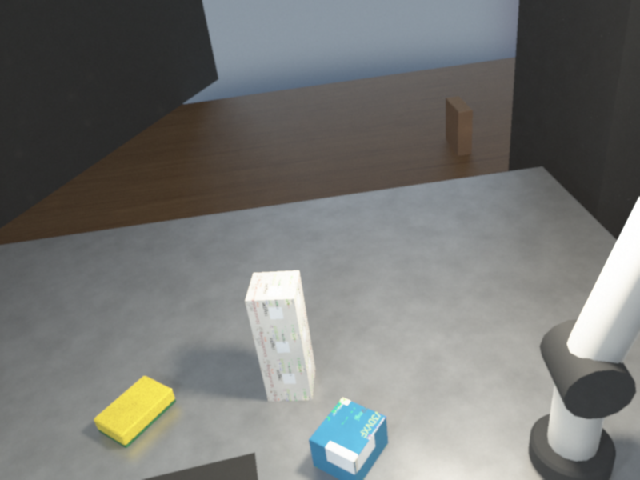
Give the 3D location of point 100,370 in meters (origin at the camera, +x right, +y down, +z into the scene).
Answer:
(-0.381, 0.226, 1.002)

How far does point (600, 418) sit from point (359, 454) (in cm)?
29.0

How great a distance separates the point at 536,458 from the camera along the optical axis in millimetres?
731

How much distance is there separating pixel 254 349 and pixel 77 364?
31.7 centimetres

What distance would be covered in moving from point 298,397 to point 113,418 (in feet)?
0.918

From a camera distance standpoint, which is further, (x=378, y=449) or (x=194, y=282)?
(x=194, y=282)

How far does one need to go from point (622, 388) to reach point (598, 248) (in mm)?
573

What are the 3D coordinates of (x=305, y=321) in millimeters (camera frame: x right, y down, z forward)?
(-22, 122, 865)

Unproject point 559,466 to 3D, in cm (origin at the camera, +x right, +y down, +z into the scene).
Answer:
(29.3, 27.7, 70.7)

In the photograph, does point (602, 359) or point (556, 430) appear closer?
point (602, 359)

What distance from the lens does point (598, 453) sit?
0.715 meters

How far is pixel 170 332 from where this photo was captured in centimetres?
106.7

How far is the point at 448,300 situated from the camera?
1.052 meters

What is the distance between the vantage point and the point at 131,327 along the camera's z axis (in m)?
1.092

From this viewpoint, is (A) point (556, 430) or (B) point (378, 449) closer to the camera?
(A) point (556, 430)

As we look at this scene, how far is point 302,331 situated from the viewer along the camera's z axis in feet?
2.748

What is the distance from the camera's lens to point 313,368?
91.7 centimetres

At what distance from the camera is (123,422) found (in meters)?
0.856

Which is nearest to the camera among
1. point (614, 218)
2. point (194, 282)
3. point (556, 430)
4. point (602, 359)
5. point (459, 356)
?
point (602, 359)

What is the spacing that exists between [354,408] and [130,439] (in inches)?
13.29

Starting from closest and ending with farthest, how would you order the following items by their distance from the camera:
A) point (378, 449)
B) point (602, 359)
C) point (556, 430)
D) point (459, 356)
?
point (602, 359) → point (556, 430) → point (378, 449) → point (459, 356)

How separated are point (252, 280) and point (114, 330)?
0.408 meters

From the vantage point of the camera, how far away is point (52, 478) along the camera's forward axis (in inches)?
32.28
